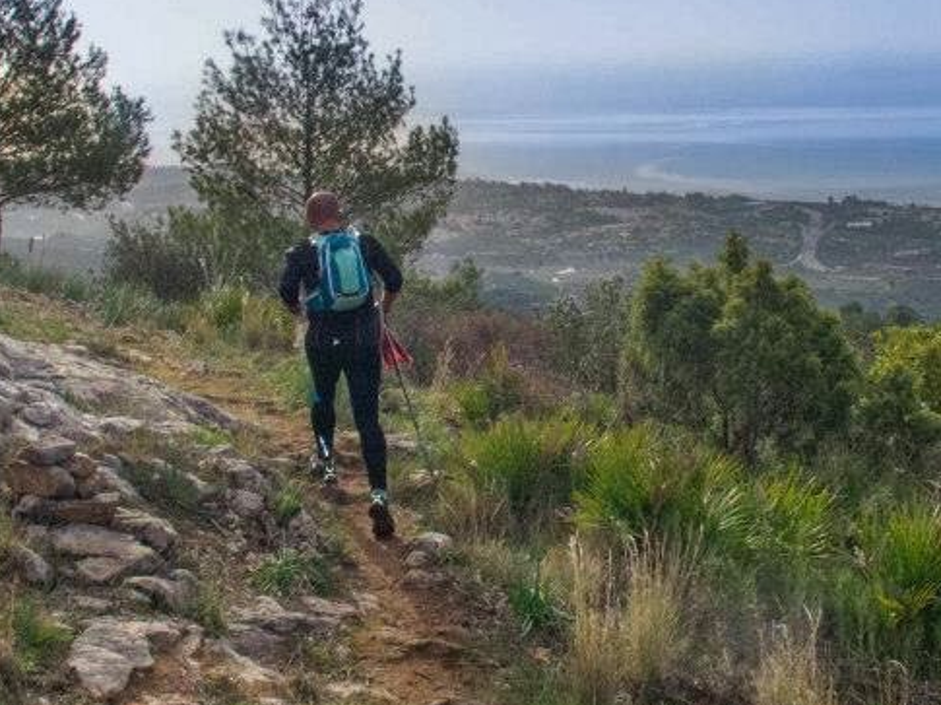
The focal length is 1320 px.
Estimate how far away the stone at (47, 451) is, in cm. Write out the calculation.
Opposite edges: (20, 451), (76, 451)
Physical span ≈ 26.5 cm
Span in pixels = 76 - 20 = 56 px
Depth = focal length · physical span / span in pixels = 1320 · 26.5 / 56 = 624.6 cm
